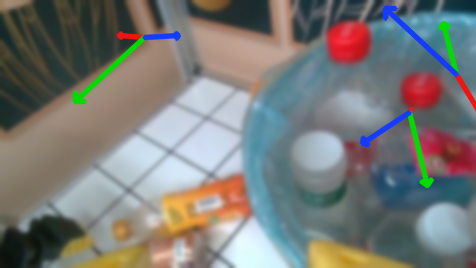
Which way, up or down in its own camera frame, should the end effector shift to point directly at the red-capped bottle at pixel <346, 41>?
up

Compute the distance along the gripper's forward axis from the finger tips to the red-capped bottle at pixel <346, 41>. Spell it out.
eighteen centimetres

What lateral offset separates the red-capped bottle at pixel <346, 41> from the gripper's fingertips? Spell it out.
right eight centimetres

